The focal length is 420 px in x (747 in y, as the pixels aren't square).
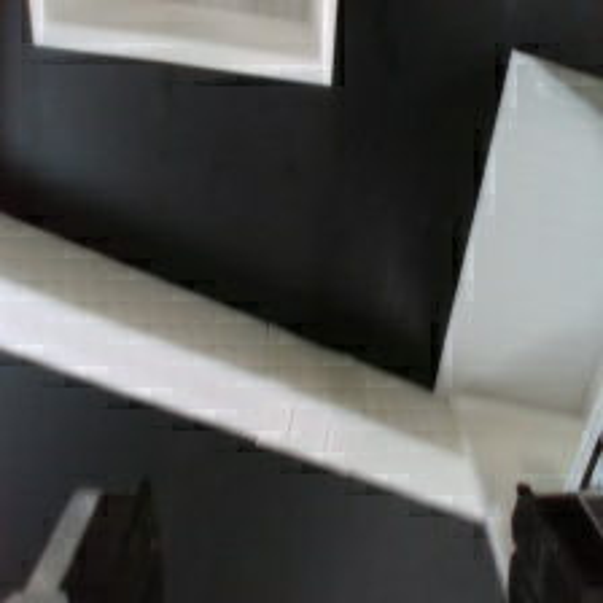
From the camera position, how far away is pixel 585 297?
0.245 meters

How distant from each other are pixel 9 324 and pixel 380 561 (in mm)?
233

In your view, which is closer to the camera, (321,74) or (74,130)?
(321,74)

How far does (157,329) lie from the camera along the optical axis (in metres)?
0.204

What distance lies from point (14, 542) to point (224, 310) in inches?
6.46

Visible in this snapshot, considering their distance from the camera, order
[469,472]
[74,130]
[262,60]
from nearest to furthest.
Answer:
[262,60]
[74,130]
[469,472]

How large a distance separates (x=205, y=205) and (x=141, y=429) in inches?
3.51

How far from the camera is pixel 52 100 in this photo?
19.2cm

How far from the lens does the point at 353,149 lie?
0.688 feet

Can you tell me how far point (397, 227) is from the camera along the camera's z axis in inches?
8.81

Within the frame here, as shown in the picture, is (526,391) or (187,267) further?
(526,391)

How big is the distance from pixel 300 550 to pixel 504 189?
0.178 m

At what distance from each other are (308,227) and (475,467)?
0.116 meters

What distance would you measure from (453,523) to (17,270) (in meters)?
0.268

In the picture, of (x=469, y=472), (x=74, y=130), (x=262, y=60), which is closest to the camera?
(x=262, y=60)

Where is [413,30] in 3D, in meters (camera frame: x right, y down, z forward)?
(0.049, -0.069, 0.196)

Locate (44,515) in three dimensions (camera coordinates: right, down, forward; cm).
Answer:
(-15.9, 7.5, 25.9)

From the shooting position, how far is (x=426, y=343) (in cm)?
24.6

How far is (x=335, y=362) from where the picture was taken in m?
0.237

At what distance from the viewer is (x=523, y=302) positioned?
24.3cm

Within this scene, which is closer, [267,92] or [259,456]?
[267,92]

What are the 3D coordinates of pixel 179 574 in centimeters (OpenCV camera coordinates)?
(-8.4, 10.3, 28.2)

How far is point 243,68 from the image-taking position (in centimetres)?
15.8
